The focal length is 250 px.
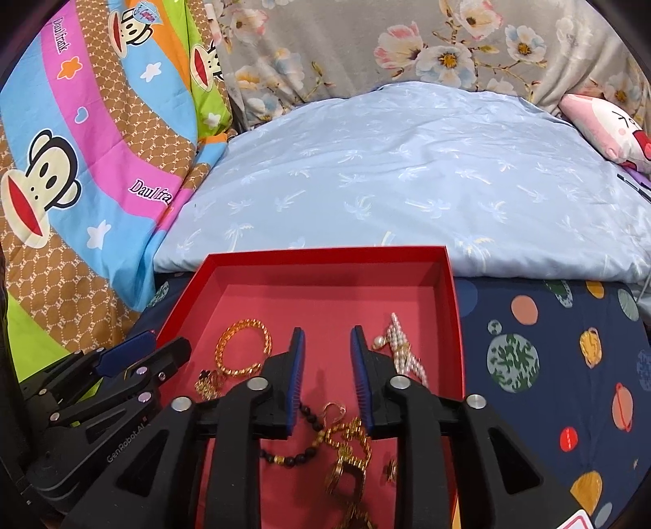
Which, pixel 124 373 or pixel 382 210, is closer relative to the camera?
pixel 124 373

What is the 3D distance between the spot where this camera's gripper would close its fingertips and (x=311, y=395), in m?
0.07

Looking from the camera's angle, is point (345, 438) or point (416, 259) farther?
point (416, 259)

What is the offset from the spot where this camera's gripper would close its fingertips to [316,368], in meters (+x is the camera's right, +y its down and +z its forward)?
(-0.010, 0.039, 0.062)

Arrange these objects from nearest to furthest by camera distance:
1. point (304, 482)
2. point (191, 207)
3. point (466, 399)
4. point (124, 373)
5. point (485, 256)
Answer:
point (466, 399) → point (124, 373) → point (304, 482) → point (485, 256) → point (191, 207)

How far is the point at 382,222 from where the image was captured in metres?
0.25

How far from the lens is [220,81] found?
609 mm

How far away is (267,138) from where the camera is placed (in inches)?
24.23

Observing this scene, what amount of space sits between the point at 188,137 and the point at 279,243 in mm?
459

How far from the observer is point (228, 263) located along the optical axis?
255 mm

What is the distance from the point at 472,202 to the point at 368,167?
0.17 m

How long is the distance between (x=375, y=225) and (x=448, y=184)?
0.408 feet

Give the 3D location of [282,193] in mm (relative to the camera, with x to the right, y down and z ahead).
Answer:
(-64, -115, 344)

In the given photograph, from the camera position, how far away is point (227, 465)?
43 mm

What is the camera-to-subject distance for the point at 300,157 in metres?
0.43

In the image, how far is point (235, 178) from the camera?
434 millimetres

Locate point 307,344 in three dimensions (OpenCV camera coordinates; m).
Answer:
(-0.017, 0.060, 0.209)

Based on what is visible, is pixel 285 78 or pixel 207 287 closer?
pixel 207 287

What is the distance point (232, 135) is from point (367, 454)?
0.88 meters

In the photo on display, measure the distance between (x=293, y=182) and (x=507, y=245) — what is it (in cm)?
29.8

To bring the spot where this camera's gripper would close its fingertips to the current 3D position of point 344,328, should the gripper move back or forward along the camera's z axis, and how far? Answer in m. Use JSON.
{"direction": "forward", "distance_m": 0.083}

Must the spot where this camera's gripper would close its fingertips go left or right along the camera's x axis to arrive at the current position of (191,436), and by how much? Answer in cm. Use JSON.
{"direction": "left", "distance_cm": 4.0}

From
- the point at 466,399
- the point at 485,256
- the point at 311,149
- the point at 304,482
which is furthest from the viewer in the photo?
the point at 311,149

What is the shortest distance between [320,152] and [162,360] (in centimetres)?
42.6

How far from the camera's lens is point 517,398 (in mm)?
130

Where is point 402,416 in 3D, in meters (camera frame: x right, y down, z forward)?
(0.023, 0.043, 0.065)

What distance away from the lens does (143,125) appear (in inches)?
15.72
